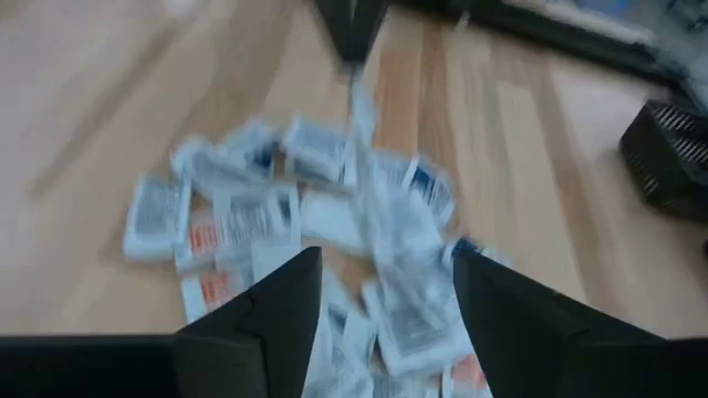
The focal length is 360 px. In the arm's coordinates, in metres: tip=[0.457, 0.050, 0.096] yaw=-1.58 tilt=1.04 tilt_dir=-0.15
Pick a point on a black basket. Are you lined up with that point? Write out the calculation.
Black basket: at (665, 138)
Where the gripper would land, going straight down: (331, 346)
Offset right in the picture ≈ 0.283 m
Offset up in the picture ≈ 0.185 m
Picture right, in the arm's axes = (cos(yaw), sin(yaw)) = (cos(-1.58), sin(-1.58)) = (-0.009, -1.000)
Picture up, in the arm's axes = (-sin(yaw), cos(yaw)) = (1.000, -0.009)
Move = offset right × picture right + offset up × picture up = 0.283 × (-0.009, -1.000) + 0.185 × (1.000, -0.009) = (0.182, -0.285) m
New position = tip + move = (0.457, 0.050) + (0.182, -0.285) = (0.639, -0.235) m
Length of the move = √(0.182² + (-0.285)²) = 0.338 m
Lined up (within 0.02 m)? 0.338 ≥ 0.02, so no
